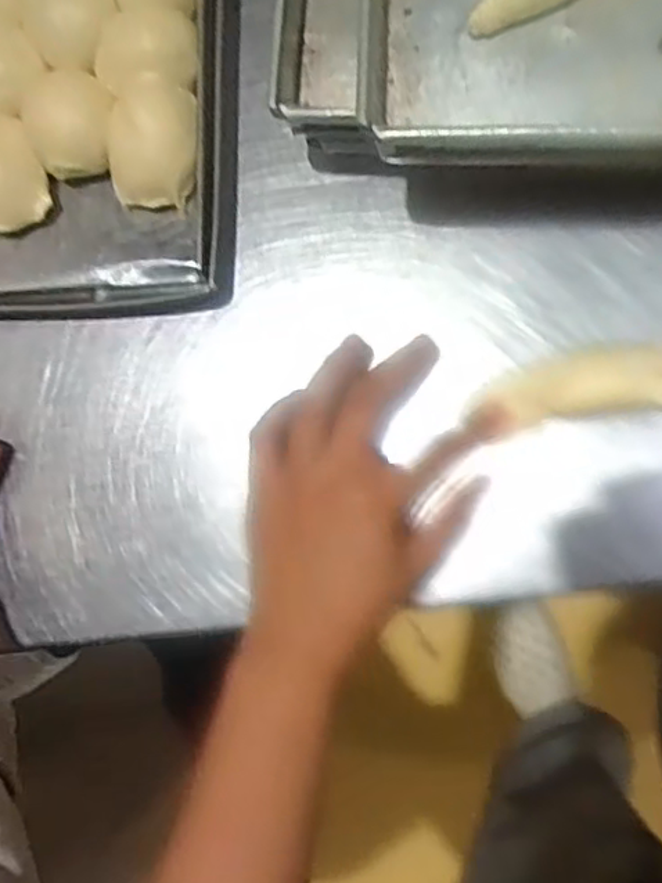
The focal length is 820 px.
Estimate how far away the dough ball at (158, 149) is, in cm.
41.9
